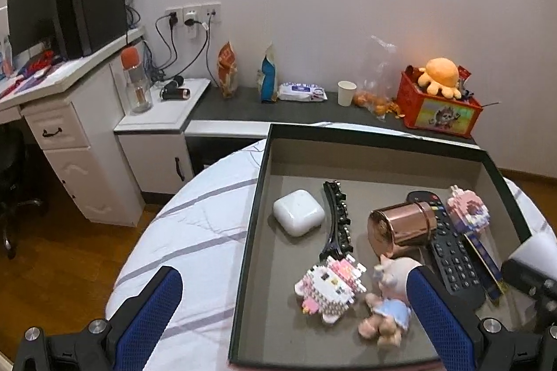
Reading this photo right to left, which comes first, the black hair clip at pixel (337, 224) or the pink brick model at pixel (470, 209)? -> the pink brick model
If I add a logo on one half, which half keeps it off the small doll at pixel (389, 305), right or left? -> left
